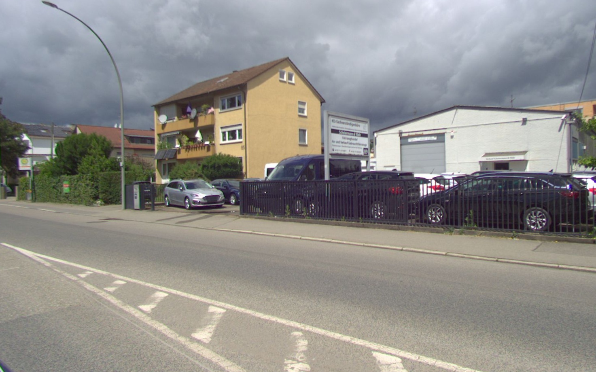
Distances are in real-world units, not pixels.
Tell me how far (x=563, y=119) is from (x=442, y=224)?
21148 mm

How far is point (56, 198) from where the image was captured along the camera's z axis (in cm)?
3008

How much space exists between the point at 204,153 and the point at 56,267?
99.9 feet

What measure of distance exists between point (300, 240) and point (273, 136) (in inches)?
1021

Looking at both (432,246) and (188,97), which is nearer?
(432,246)

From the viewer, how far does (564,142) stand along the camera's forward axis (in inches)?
1008

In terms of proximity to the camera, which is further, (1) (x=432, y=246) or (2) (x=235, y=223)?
(2) (x=235, y=223)

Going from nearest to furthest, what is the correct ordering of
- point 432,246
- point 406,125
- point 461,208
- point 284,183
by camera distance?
1. point 432,246
2. point 461,208
3. point 284,183
4. point 406,125

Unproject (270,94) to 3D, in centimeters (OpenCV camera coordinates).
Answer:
(-243, -791, 3574)

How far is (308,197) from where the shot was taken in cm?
1367

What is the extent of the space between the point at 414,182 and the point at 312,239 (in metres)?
3.25

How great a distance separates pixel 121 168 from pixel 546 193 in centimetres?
2010

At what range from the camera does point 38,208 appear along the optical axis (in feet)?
91.7

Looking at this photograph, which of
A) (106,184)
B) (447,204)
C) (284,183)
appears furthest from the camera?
(106,184)

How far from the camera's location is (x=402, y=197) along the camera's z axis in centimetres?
1141

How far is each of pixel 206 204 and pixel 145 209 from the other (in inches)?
168

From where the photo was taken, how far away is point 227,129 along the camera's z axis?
35.8m

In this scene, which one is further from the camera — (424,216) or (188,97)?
(188,97)

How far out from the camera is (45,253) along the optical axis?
9079 millimetres

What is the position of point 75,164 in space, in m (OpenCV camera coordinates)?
(-14.77, -1.39, 28.00)

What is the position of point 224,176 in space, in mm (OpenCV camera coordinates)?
(-5736, -698, 32252)

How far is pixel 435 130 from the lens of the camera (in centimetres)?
3165

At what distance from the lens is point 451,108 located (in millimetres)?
30752
